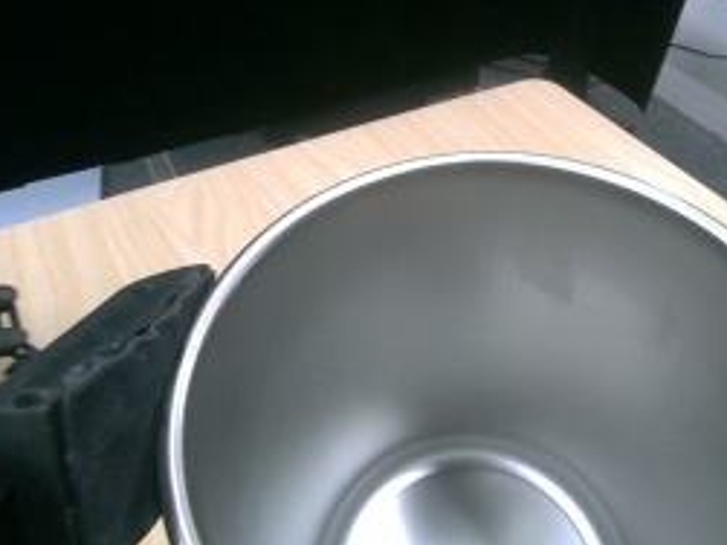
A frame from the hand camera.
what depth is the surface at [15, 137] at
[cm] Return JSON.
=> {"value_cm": 87.8}
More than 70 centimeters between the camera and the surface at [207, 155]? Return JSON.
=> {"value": true}
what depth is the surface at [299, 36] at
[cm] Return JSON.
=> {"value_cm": 95.3}
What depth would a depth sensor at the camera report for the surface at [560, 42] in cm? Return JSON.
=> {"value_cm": 131.1}
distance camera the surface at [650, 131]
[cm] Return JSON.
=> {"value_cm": 160.3}
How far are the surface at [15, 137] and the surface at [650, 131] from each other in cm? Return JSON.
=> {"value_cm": 143.8}
